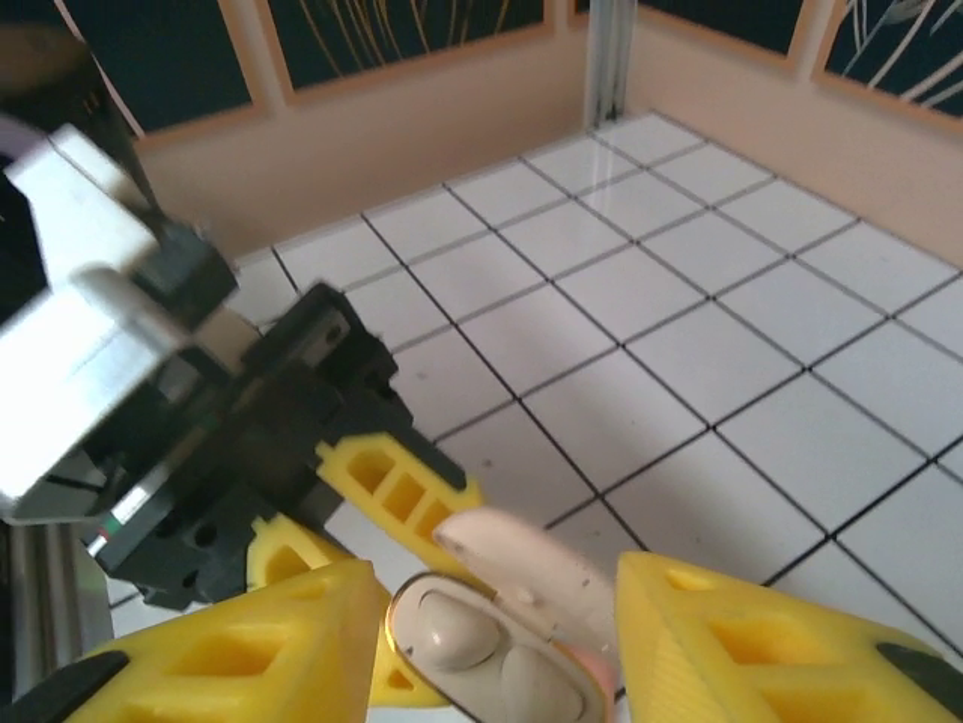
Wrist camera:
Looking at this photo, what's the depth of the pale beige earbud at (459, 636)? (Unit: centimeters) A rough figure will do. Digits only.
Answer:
13
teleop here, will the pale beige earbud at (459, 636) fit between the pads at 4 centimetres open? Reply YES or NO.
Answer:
YES
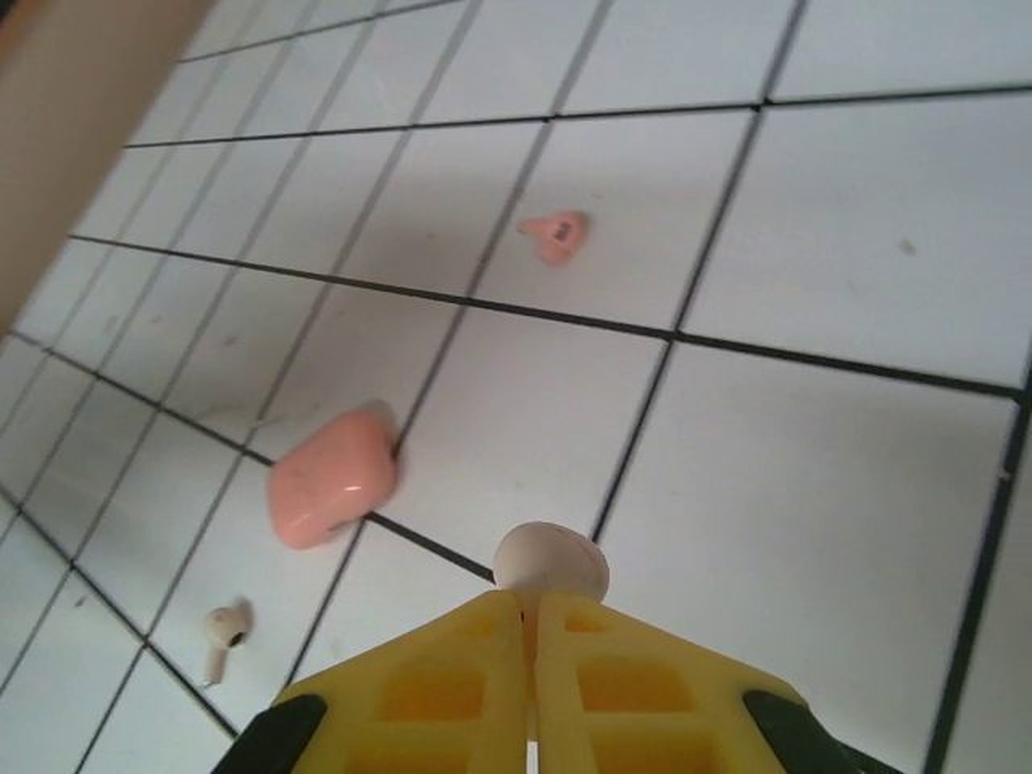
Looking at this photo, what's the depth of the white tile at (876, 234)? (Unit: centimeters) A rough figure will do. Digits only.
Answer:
20
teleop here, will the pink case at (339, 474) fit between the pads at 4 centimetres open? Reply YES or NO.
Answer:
NO
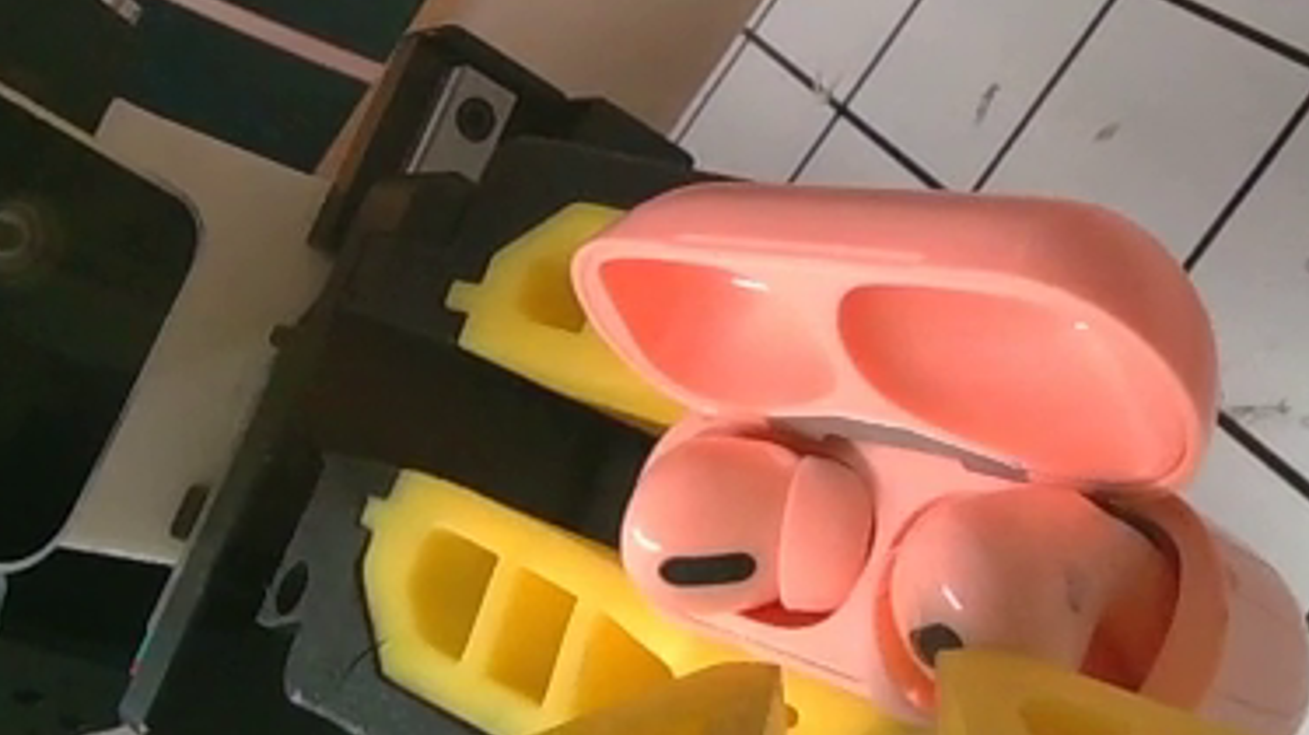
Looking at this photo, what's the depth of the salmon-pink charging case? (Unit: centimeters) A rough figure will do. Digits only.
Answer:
10
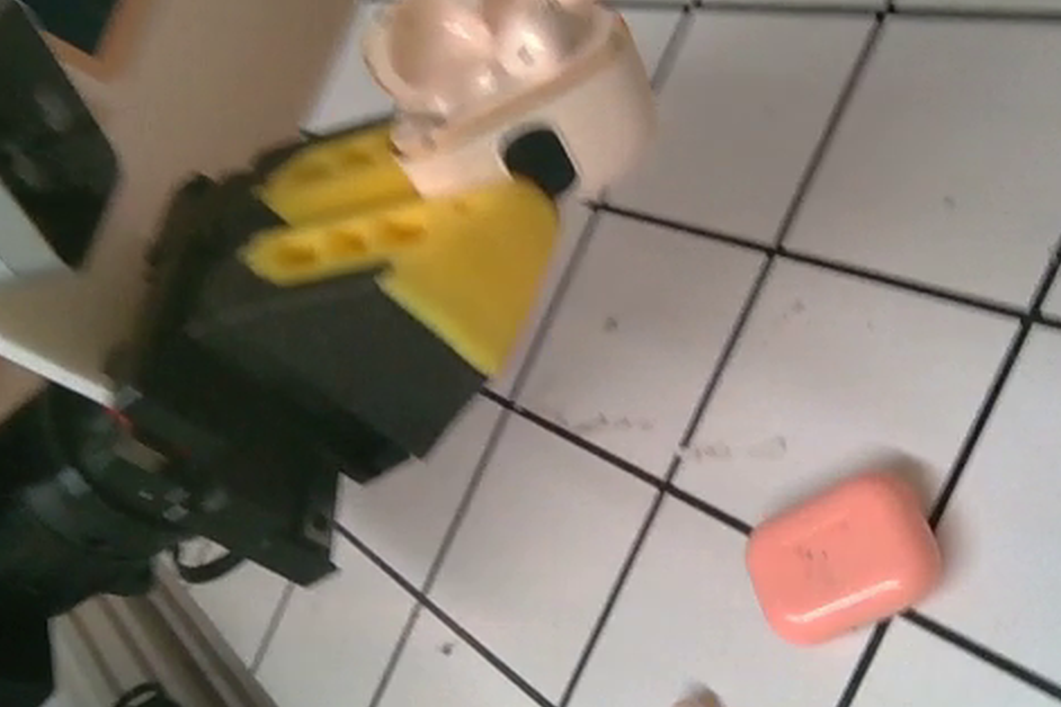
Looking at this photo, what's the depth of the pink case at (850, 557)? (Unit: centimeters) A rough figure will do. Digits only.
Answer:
27
